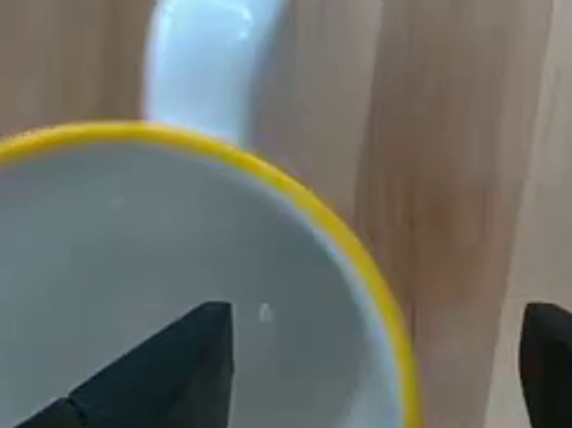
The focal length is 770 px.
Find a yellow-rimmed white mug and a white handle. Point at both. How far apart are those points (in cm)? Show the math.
Yellow-rimmed white mug: at (102, 224), depth ≈ 11.0 cm
White handle: at (215, 43), depth ≈ 10.9 cm
Gap across the image ≈ 3.1 cm
Depth gap = 11.0 − 10.9 = 0.1 cm
Total distance = √(gap across the image² + depth gap²) = √(3.1² + 0.1²) = 3.1 cm
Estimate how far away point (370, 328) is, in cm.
10.4
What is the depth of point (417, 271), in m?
0.206
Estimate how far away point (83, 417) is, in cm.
7.1
